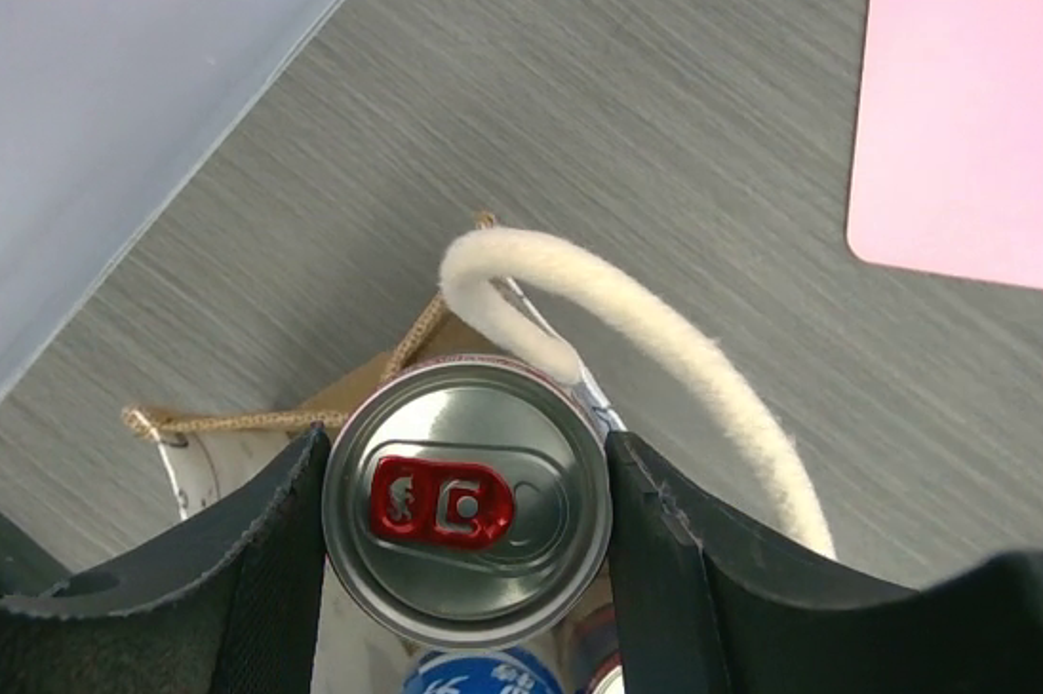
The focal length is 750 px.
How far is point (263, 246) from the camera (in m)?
0.375
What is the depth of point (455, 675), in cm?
21.0
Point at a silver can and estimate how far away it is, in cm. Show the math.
Position in the image: (465, 483)
Edge pixels: (467, 356), (467, 647)
Size in the image = 647 - 356 = 291 px
Real size ≈ 5.0 cm
Depth = focal length × real size / size in the image = 750 × 5.0 / 291 = 12.9 cm
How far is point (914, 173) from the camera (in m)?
0.379
